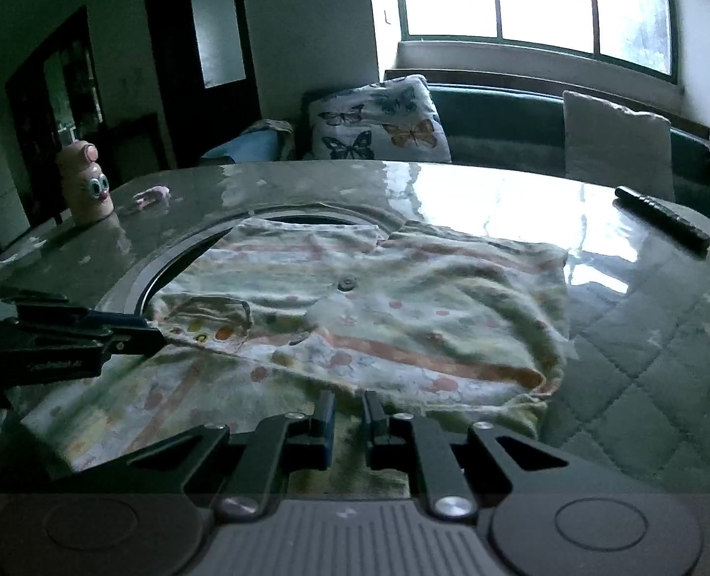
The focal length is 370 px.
Give me the range from the camera to pixel (145, 279). Report lengths in cm.
=> 33.6
Let me know the depth of pixel (339, 132). Report lengths in cm.
=> 155.7
Kindly provide the distance between pixel (339, 132) and pixel (646, 344). Report lengths in cm.
=> 157.4
Given pixel (153, 280) and pixel (383, 109), return the one closer to the camera.
=> pixel (153, 280)
Range to pixel (336, 298)? Report lengths in cm.
=> 26.9
